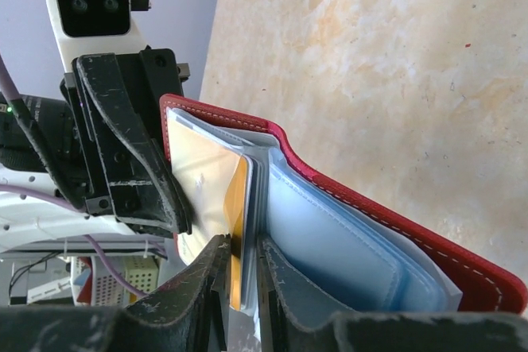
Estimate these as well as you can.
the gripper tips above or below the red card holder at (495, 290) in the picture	above
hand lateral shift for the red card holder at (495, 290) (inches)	right: 2.6
